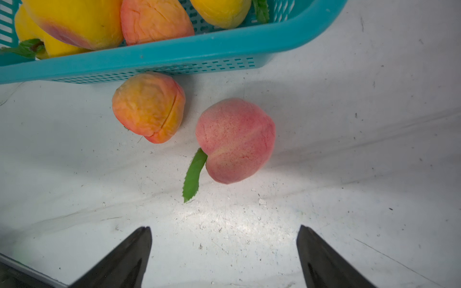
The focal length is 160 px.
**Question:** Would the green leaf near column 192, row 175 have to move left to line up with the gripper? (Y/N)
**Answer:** N

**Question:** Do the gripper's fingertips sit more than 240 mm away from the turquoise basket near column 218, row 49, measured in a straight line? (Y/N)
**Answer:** N

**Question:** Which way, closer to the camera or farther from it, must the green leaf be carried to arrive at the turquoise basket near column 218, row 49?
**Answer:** closer

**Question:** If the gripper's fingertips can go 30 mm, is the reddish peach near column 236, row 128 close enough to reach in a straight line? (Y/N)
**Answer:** N

